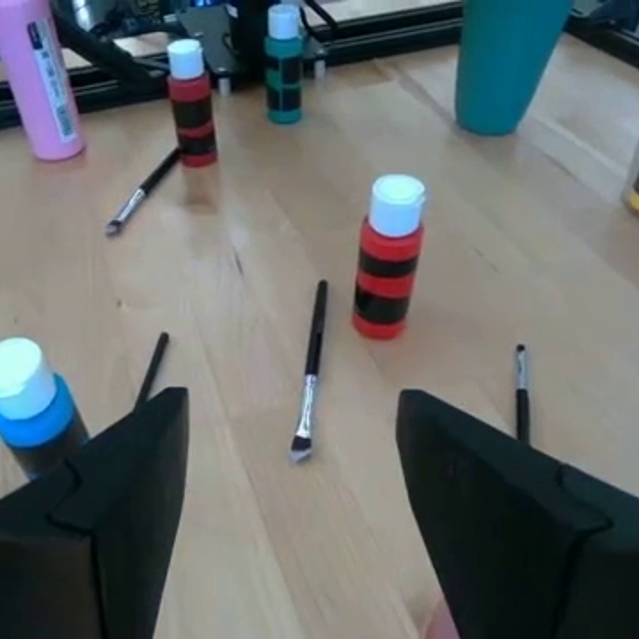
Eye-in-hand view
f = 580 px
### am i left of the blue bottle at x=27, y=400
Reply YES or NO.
NO

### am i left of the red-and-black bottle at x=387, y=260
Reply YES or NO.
YES

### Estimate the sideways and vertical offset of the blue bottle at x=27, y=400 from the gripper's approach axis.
In the end effector's frame, pointing the fingers straight at the blue bottle at x=27, y=400 calls for a shift of 9.8 cm to the left and 5.7 cm down.

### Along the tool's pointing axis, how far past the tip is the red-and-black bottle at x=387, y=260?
20.9 cm or so.

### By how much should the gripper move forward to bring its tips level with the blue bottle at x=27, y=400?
About 10.7 cm, forward only.

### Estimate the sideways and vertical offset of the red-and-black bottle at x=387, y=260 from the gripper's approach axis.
Move the gripper 6.6 cm to the right and 2.7 cm down.

